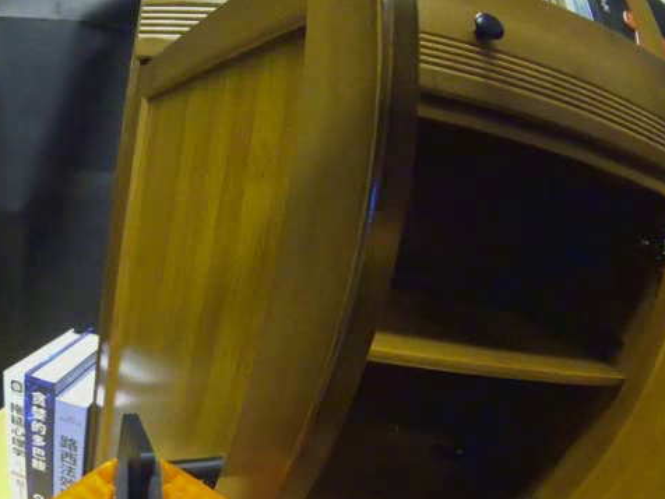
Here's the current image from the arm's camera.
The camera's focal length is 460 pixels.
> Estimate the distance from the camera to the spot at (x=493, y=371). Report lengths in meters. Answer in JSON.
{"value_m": 0.372}
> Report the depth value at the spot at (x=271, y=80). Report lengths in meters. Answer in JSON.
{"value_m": 0.169}
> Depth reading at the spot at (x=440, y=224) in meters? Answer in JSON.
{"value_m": 0.664}
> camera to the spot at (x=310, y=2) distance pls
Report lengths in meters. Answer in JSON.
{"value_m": 0.130}
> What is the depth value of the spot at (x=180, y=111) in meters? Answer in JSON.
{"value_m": 0.254}
